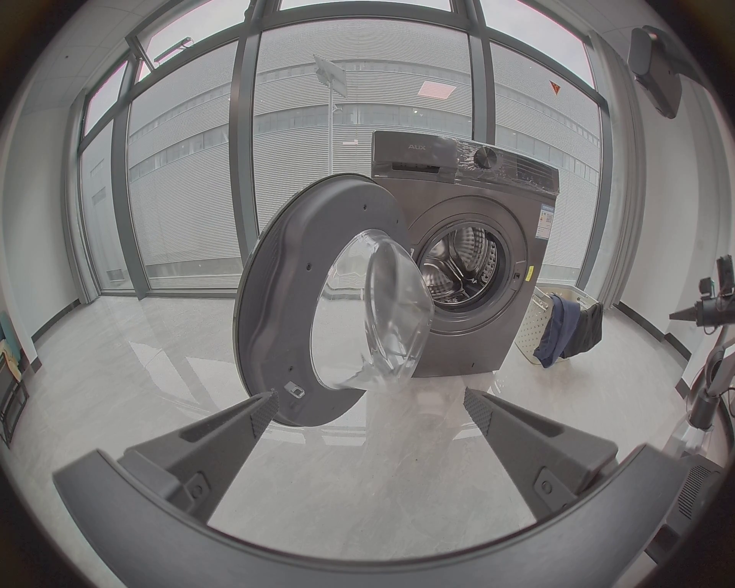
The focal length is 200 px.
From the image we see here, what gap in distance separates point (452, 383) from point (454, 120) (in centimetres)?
146.8

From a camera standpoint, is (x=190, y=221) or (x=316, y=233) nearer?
(x=316, y=233)

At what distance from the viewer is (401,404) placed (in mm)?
667

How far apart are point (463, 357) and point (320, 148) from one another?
4.387 feet

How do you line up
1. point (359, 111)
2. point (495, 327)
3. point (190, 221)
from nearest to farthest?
point (495, 327)
point (359, 111)
point (190, 221)

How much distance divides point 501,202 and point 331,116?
1096mm

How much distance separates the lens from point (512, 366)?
79.6 cm

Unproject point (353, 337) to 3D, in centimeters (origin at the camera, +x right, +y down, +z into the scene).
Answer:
(-1.8, 5.4, 24.7)

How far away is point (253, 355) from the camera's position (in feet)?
0.627

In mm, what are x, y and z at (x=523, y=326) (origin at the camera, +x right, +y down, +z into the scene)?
(818, 172, 874)

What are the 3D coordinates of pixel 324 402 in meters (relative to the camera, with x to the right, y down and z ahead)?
(-0.068, 0.174, 0.291)

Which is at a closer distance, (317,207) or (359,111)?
(317,207)

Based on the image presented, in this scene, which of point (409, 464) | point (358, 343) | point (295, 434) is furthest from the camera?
point (295, 434)

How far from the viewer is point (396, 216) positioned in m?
0.367

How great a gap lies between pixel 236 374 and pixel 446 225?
3.238 feet

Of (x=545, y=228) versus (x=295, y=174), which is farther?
(x=295, y=174)

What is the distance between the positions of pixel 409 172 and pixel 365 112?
0.910 metres

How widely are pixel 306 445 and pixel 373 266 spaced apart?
60.4 cm

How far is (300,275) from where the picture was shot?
0.661 feet

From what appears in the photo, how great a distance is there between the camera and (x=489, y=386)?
0.708 meters

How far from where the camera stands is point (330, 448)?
0.513m

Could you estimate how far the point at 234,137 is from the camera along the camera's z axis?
0.832 meters

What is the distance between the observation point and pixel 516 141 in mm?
942
